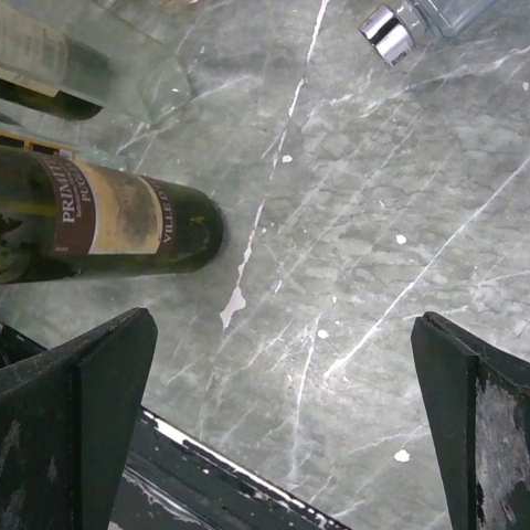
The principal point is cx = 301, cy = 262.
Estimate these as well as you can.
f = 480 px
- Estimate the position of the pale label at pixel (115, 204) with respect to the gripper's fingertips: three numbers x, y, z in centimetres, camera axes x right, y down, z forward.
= (-10.6, -5.3, 13.8)
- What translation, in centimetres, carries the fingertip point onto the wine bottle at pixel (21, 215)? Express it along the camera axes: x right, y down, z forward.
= (-13.4, -4.2, 8.8)
